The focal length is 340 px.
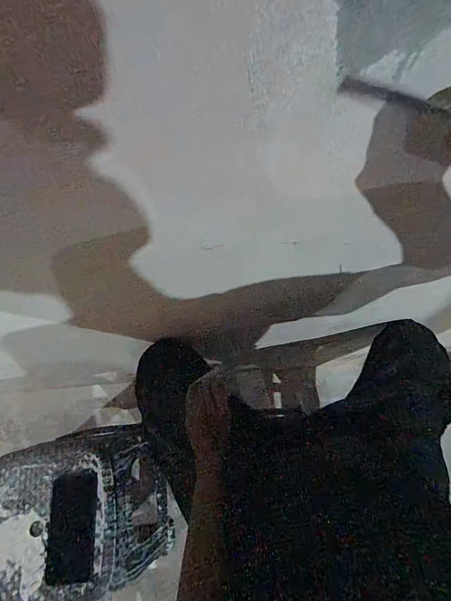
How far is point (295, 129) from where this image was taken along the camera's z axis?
26.5 cm

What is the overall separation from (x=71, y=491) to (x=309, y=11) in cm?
76.1

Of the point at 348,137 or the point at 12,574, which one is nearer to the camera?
the point at 348,137

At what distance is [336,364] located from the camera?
115.9 cm

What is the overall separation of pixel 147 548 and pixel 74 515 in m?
0.227

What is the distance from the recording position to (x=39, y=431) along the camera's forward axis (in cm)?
115.2

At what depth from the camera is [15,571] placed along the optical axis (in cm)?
58.2

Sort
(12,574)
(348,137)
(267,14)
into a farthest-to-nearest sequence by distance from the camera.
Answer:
(12,574) → (348,137) → (267,14)

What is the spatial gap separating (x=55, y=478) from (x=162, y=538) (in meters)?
0.354

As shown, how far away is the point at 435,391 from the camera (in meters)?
0.652

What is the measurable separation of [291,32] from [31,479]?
78.2 centimetres

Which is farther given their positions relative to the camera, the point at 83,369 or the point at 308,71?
the point at 83,369

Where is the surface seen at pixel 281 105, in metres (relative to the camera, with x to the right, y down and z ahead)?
(0.040, -0.140, 0.241)

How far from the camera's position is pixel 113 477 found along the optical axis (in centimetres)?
66.4

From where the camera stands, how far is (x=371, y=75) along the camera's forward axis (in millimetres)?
226

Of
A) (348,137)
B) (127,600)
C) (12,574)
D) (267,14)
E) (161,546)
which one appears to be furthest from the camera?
(127,600)

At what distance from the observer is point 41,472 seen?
0.647m

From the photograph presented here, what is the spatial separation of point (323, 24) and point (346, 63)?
31mm

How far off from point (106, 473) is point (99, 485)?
0.075 ft

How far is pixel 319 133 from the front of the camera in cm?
27.2

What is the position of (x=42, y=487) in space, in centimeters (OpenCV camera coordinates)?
(-34.6, 35.4, 63.8)

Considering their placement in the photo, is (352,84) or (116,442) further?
(116,442)

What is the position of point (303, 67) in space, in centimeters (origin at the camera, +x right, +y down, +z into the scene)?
(5.0, -15.1, 21.8)
